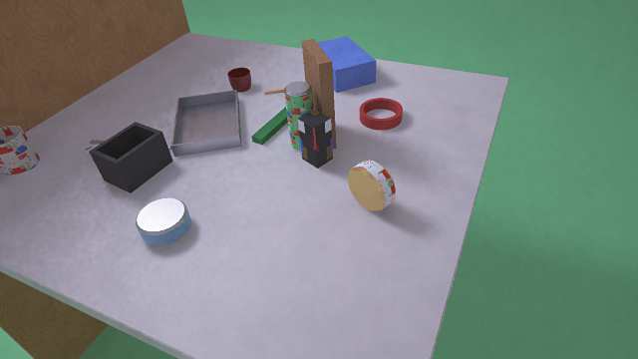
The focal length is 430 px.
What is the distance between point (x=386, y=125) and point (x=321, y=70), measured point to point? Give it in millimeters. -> 219
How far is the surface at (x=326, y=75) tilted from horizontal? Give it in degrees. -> 90
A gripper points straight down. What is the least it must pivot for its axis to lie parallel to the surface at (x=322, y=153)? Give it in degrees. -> 0
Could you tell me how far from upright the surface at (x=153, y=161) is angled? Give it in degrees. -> 0
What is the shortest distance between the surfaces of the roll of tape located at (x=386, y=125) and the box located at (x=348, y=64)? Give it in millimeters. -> 100
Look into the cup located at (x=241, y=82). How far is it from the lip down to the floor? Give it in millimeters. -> 36
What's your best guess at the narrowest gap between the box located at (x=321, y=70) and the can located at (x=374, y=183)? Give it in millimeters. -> 130
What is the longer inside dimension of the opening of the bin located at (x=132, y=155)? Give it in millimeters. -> 92
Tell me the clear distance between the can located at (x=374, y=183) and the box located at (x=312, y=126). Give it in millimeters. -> 96
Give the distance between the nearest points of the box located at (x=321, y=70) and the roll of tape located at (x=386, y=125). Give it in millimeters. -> 81
